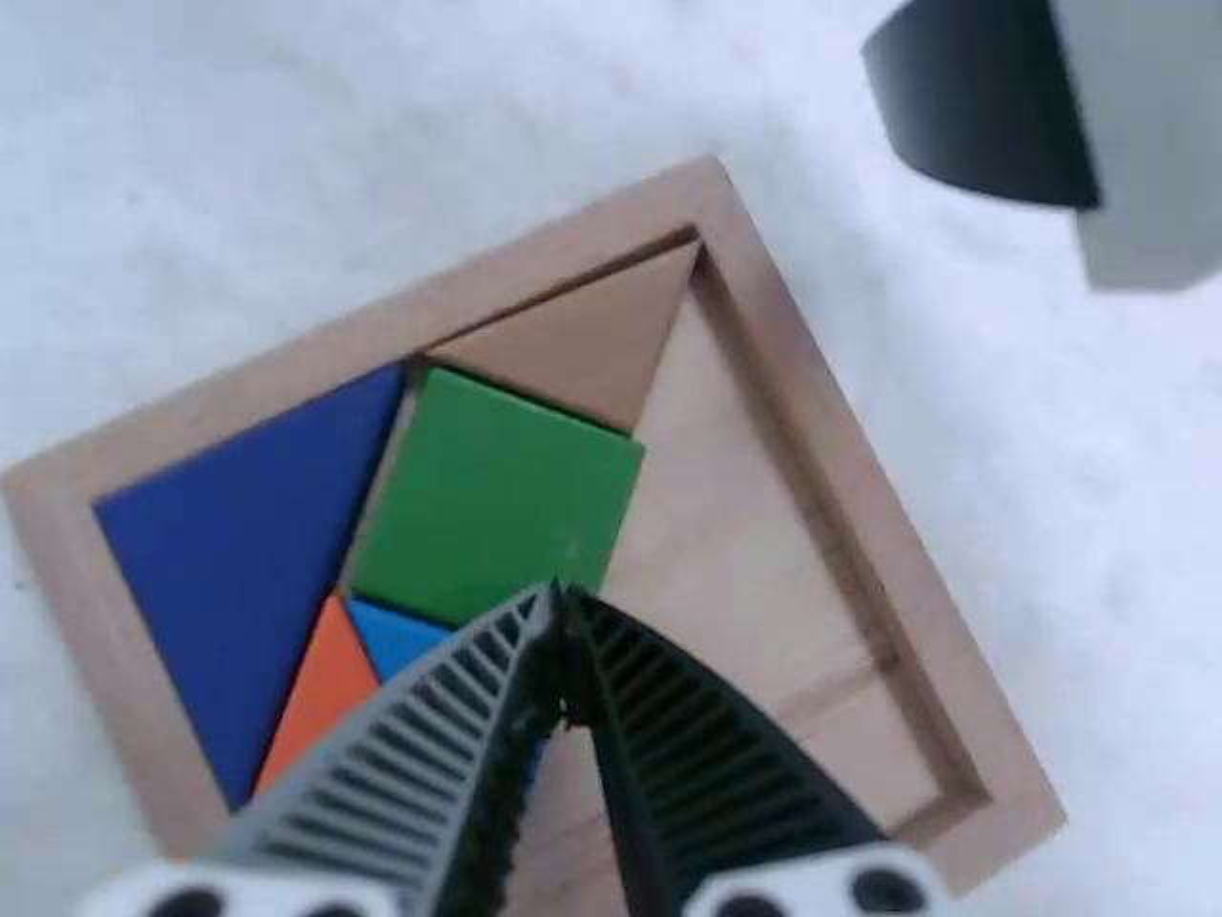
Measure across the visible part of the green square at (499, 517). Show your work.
Physical size ≈ 3.6 cm
Edge pixels: (388, 477), (607, 557)
Apparent size = √((607 − 388)² + (557 − 477)²) = 233 px
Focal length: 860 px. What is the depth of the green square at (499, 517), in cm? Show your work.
Depth = focal length × physical size ÷ apparent size = 860 × 3.6 ÷ 233 = 13.3 cm
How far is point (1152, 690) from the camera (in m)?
0.148
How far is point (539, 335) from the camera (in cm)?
14.1
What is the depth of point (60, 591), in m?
0.130
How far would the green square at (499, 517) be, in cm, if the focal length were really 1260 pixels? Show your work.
Depth = focal length × physical size ÷ apparent size = 1260 × 3.6 ÷ 233 = 19.5 cm
